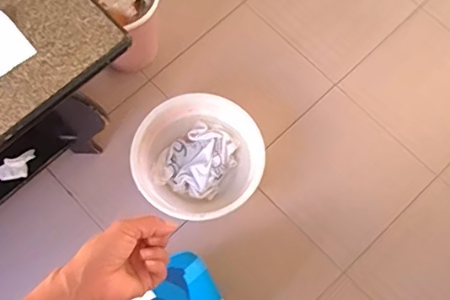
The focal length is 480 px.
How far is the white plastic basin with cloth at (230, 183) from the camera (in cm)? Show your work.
Edge pixels: (129, 157), (266, 157)
Real size ≈ 38.4 cm
Size in the image = 266 - 129 = 137 px
Depth = focal length × real size / size in the image = 480 × 38.4 / 137 = 134.5 cm
